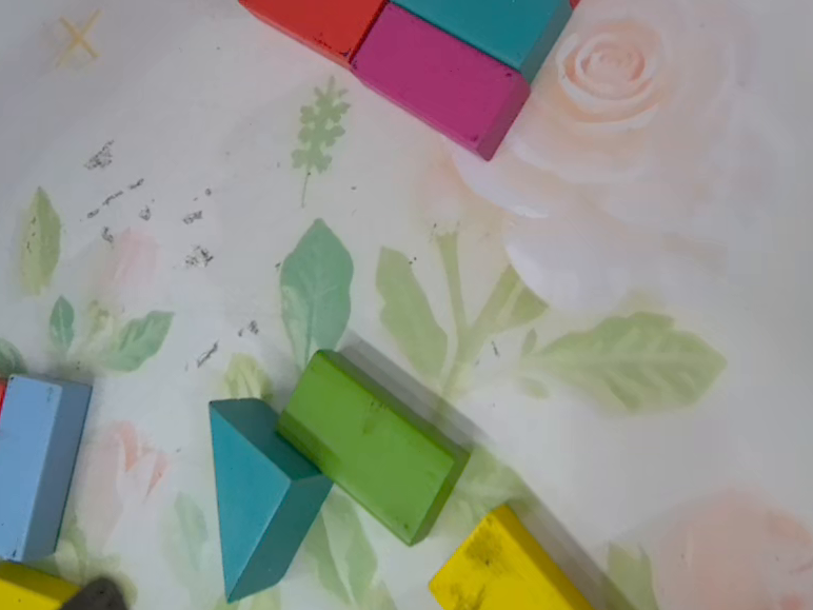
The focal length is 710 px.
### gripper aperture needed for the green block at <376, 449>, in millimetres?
31

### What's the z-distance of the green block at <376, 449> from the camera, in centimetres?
22.5

